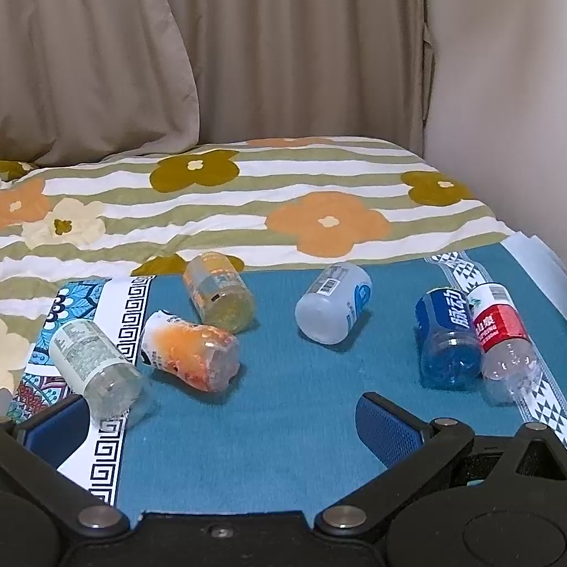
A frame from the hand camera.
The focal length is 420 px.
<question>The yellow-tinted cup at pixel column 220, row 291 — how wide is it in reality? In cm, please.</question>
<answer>5.8 cm</answer>
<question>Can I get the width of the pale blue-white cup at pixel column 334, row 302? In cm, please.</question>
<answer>5.9 cm</answer>
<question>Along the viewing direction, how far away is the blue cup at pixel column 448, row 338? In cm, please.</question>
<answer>34.2 cm</answer>
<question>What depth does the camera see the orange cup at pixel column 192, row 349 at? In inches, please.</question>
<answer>14.5 in</answer>
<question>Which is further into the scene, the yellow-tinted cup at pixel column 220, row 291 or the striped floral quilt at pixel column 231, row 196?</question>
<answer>the striped floral quilt</answer>
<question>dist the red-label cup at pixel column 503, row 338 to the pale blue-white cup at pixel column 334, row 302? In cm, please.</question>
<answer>17.8 cm</answer>
